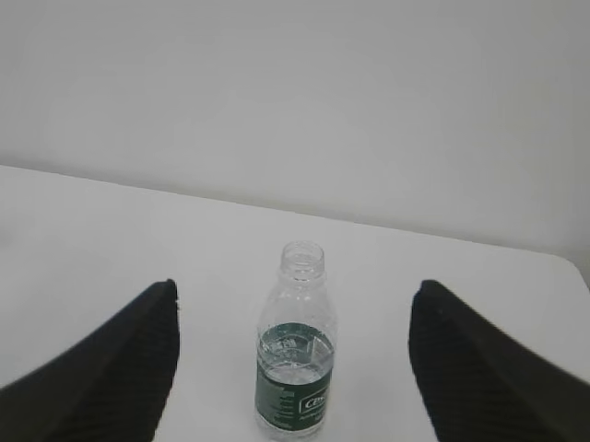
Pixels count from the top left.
gripper advance to level with the bottle: 6 inches
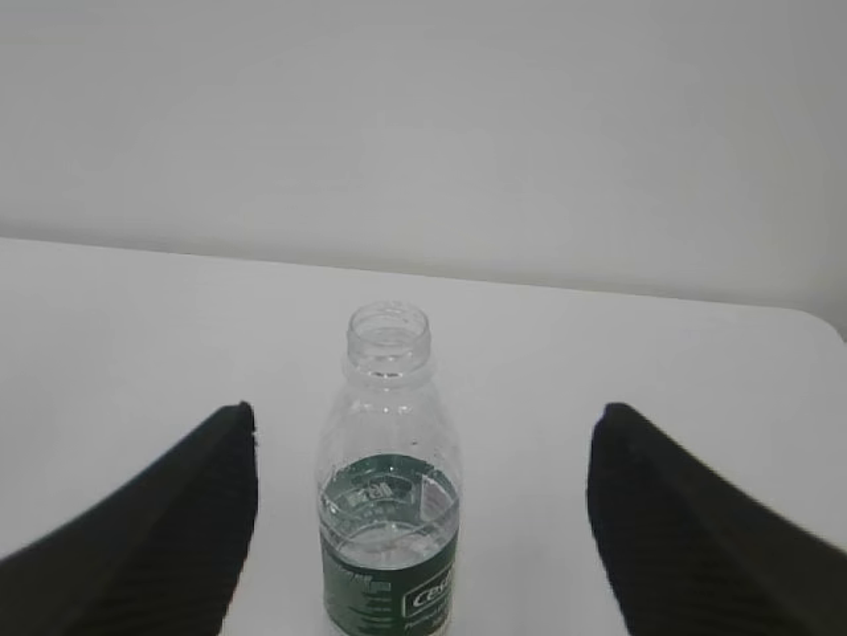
gripper advance to level with the bottle: 4 inches
